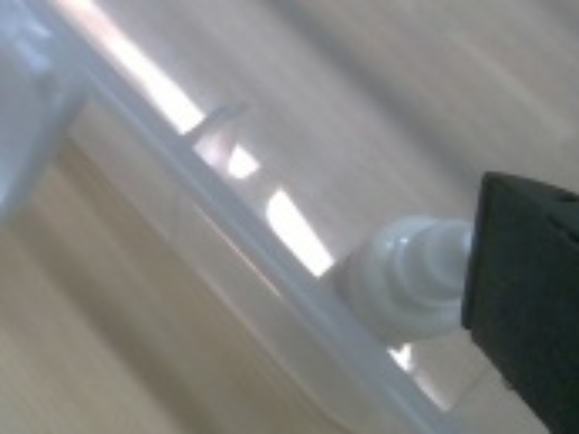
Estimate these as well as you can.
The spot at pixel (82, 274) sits 228 millimeters from the camera.
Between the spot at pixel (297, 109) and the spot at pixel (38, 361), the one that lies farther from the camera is the spot at pixel (297, 109).
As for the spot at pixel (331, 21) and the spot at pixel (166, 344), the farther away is the spot at pixel (331, 21).
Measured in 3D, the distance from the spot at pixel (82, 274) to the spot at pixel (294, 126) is 87 millimeters.
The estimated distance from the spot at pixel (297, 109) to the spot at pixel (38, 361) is 120 millimeters.
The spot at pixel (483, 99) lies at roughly 268 millimeters from the camera.
